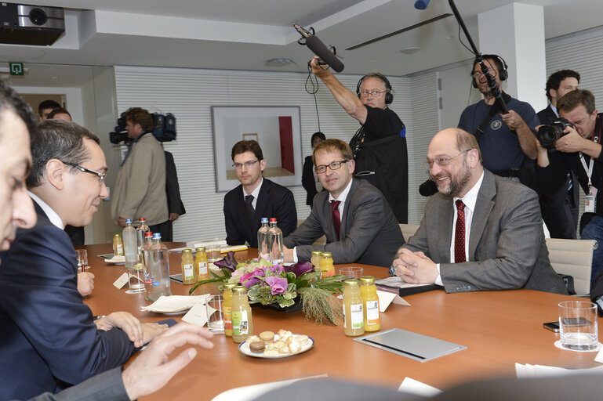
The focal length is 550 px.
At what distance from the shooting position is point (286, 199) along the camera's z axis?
3857mm

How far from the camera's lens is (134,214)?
5035 mm

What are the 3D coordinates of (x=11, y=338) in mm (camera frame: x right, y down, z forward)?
(-701, 334, 1321)

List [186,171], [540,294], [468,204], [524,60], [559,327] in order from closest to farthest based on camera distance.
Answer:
[559,327], [540,294], [468,204], [524,60], [186,171]

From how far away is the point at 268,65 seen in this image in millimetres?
7195

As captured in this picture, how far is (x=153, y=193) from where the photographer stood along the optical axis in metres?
5.17

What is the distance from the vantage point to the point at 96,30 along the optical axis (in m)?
5.11

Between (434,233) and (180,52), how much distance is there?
451cm

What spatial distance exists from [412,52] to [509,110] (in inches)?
143

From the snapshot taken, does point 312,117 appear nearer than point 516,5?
No

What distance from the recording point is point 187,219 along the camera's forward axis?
7.17 meters

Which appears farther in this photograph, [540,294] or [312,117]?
[312,117]

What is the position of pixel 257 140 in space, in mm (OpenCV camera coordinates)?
(-607, -830, 7566)

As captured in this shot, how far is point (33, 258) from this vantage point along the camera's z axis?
1.32 meters

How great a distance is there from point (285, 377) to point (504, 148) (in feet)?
9.11

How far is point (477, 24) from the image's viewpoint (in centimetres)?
571

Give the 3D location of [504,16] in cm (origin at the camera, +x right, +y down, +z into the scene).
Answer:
(191, -173, 515)

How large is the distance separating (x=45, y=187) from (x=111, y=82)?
212 inches

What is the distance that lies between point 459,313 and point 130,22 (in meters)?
4.63

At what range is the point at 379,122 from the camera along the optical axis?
3.76 metres

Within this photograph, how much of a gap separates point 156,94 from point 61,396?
6163 millimetres

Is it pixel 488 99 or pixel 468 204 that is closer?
pixel 468 204

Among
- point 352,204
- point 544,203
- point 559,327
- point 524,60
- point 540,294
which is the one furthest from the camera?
point 524,60
